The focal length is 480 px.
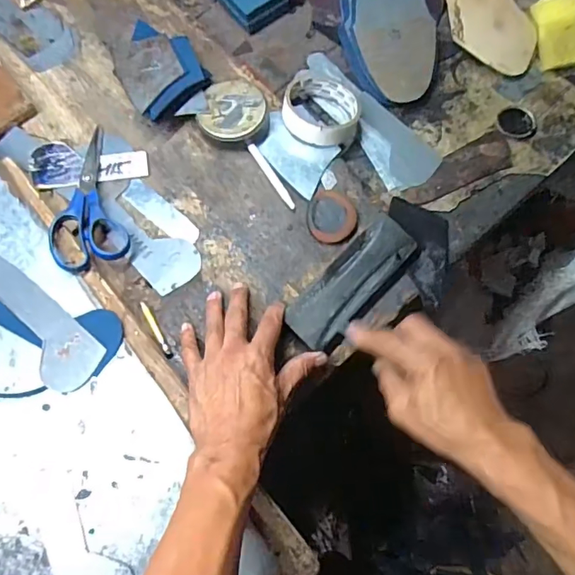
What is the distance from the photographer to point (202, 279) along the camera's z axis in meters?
0.49

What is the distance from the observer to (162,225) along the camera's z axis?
1.659 ft

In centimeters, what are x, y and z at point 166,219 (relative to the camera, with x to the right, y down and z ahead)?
(-12.7, -7.2, 50.8)

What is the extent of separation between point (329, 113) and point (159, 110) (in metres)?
0.19

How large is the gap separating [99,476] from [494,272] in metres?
0.67

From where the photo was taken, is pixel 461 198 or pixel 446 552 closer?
pixel 461 198

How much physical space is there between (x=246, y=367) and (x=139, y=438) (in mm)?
115

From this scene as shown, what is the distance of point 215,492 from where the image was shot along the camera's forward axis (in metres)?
0.33

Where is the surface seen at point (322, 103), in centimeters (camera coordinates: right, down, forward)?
(4.1, -21.5, 56.3)

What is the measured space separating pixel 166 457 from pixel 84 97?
411mm

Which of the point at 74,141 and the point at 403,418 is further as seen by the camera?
the point at 74,141

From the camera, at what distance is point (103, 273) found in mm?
486

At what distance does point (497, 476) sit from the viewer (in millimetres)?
349

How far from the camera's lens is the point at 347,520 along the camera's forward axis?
1.21 m

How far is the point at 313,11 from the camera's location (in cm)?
59.5

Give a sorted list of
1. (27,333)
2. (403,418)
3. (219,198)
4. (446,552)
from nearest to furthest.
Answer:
(403,418) < (27,333) < (219,198) < (446,552)

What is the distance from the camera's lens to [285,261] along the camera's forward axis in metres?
0.49

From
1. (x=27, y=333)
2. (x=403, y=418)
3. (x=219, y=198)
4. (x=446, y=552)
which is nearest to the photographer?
(x=403, y=418)

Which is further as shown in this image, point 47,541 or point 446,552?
point 446,552

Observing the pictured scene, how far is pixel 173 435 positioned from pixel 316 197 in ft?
0.89

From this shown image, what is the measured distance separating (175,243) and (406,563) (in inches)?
43.86

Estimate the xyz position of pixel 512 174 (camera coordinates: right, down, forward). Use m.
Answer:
(0.251, -0.126, 0.539)

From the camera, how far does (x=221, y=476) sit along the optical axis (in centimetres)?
33.6
